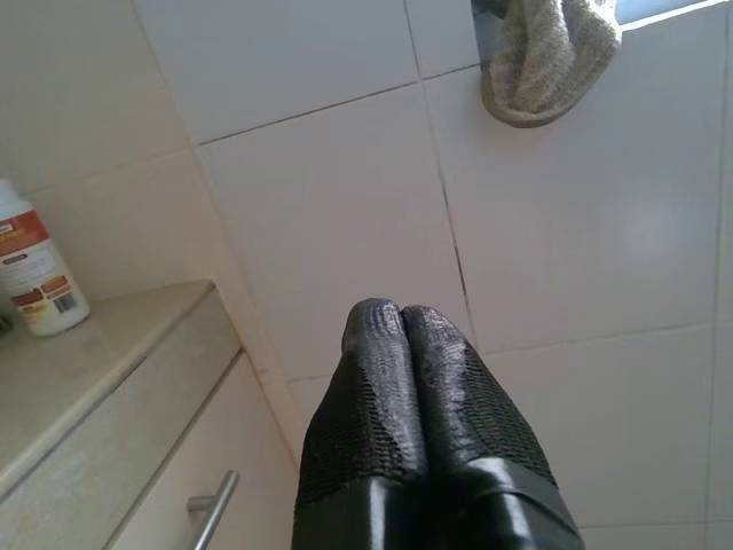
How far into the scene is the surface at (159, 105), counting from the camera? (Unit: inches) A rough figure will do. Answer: About 15 in.
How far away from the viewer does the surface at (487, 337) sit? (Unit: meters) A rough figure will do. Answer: About 0.42 m.
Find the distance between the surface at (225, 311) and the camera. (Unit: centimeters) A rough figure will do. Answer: About 44 cm.
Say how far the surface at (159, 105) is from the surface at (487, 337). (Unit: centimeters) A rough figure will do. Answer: About 34 cm.
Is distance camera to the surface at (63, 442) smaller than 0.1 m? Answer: No.
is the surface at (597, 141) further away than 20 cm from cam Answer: Yes.
